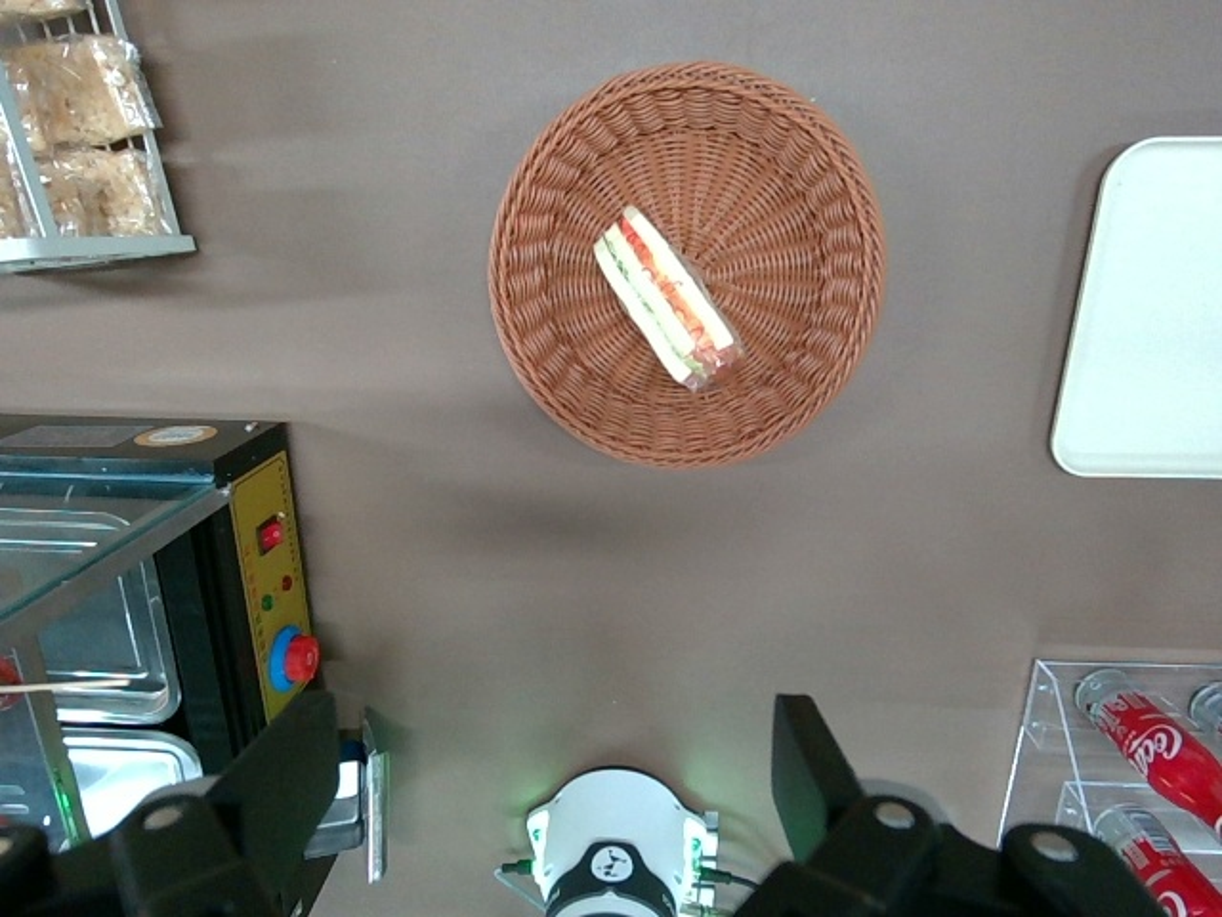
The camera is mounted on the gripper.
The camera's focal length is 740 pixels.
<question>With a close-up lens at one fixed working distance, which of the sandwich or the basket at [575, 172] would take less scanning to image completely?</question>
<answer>The sandwich.</answer>
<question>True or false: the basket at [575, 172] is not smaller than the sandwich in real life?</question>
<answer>True.</answer>
